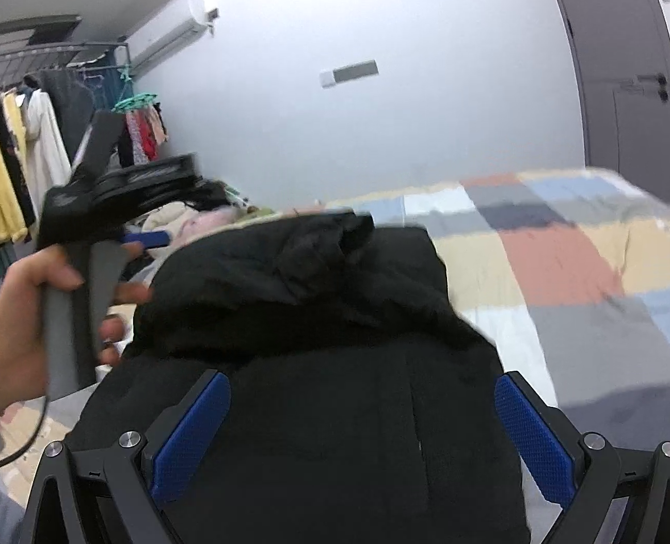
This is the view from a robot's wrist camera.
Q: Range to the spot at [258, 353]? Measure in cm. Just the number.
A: 37.2
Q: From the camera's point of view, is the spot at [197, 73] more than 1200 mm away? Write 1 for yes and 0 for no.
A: 1
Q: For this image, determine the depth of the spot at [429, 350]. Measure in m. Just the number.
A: 0.316
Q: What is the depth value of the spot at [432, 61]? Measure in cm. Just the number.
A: 148.1
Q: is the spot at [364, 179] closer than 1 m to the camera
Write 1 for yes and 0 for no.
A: 0
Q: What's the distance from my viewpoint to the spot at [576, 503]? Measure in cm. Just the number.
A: 3.8
